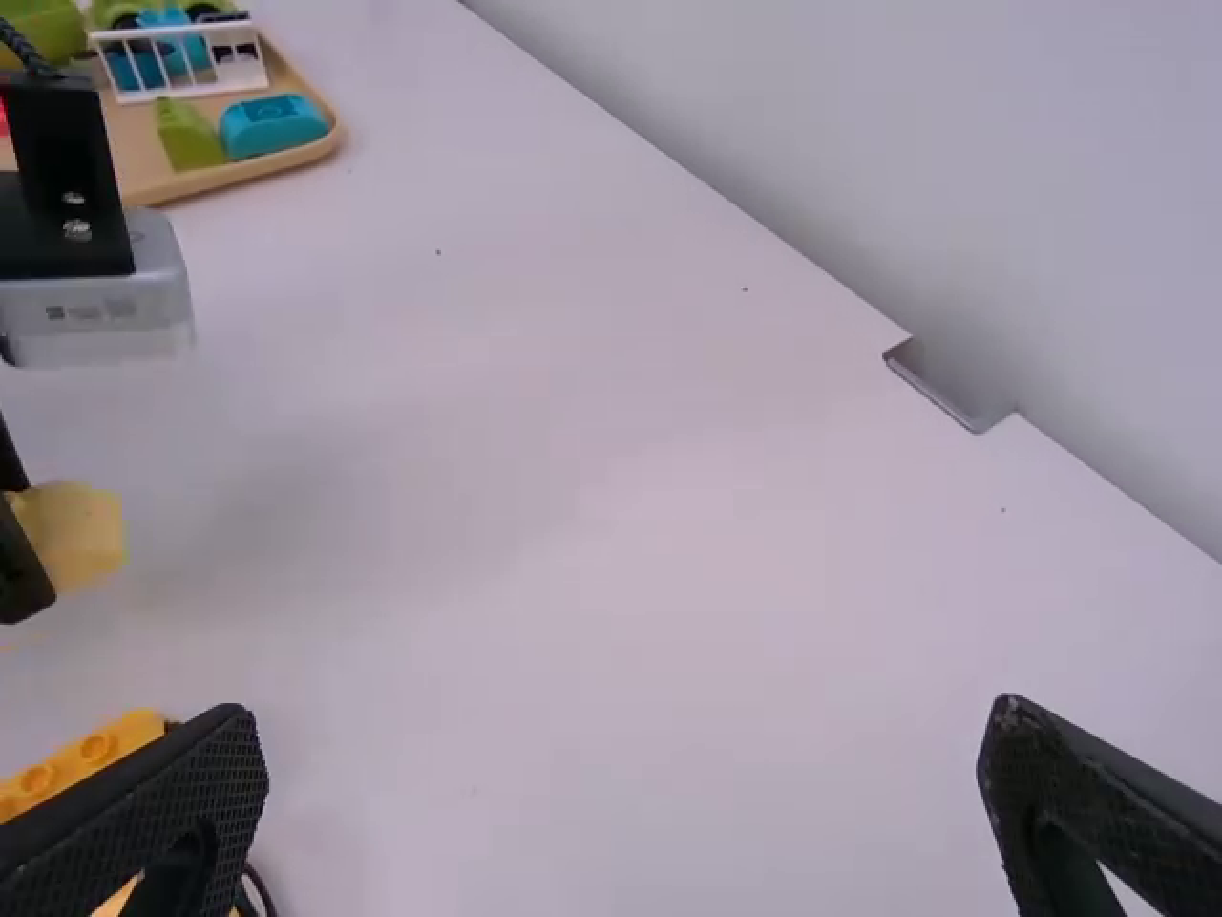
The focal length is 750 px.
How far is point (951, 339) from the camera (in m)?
0.41
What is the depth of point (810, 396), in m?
0.37
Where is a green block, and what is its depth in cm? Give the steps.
Pixel: (188, 138)
Endpoints: (163, 143), (207, 124)
Apparent size = √((207 - 163)² + (143 - 124)²) = 48 px
Physical size ≈ 2.8 cm
Distance = focal length × physical size / apparent size = 750 × 2.8 / 48 = 43.8 cm
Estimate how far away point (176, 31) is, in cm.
48.5
